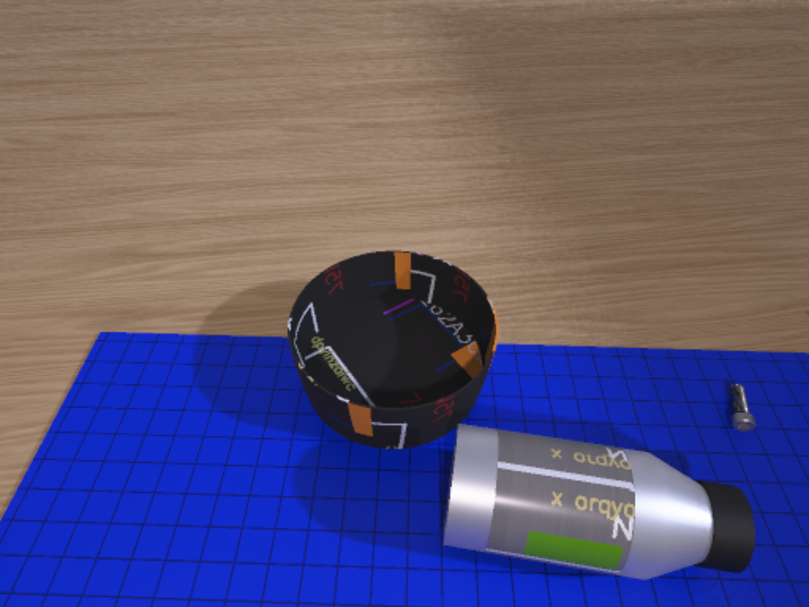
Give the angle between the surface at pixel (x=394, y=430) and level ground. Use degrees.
85
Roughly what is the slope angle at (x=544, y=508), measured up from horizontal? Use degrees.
35
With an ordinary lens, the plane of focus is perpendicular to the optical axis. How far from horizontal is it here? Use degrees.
43
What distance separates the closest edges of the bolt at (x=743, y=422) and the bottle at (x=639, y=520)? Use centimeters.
5.0
